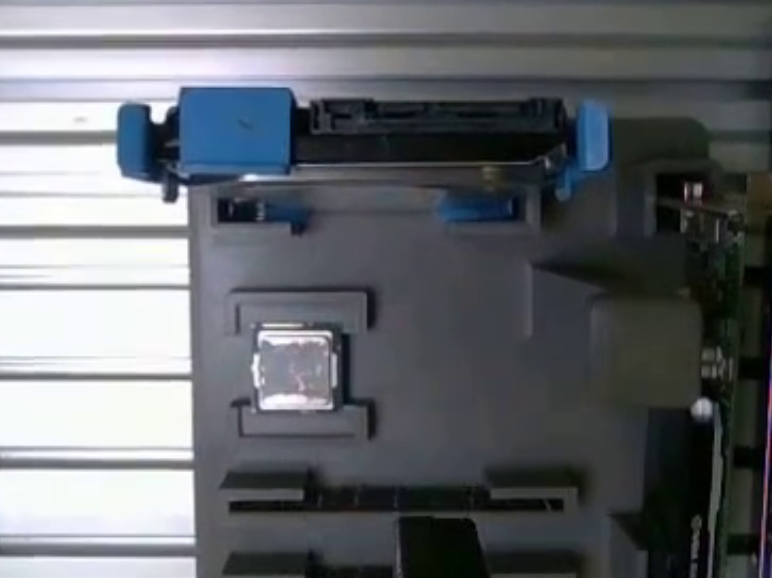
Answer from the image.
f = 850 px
the small square silver processor chip_width:
3 cm
